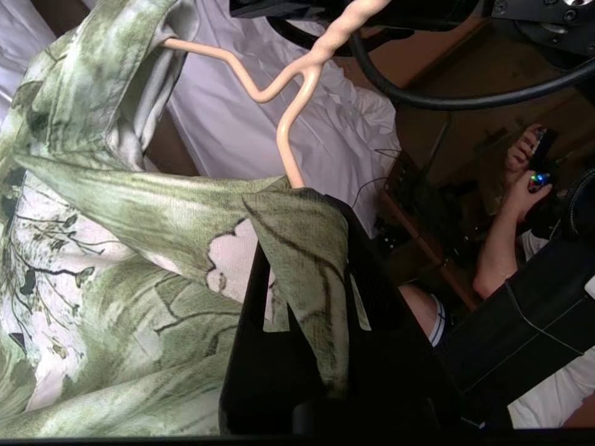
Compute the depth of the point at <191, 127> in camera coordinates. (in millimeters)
About 1104mm.
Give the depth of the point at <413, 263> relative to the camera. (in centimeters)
Close to 115.9cm.
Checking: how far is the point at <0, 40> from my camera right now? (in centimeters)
Its depth is about 57.9cm.
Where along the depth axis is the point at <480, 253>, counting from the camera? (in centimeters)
The depth is 111.5cm.
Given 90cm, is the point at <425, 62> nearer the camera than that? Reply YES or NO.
NO.
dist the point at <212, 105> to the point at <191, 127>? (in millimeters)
I'd say 85mm.
